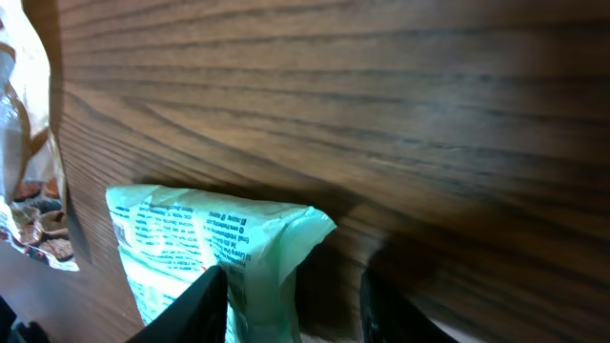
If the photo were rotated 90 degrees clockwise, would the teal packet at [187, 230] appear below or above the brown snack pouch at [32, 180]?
below
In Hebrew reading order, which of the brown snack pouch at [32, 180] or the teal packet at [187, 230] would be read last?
the brown snack pouch
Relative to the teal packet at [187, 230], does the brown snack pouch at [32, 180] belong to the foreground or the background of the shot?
the background
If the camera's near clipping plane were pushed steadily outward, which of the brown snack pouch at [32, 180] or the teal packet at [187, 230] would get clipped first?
the teal packet
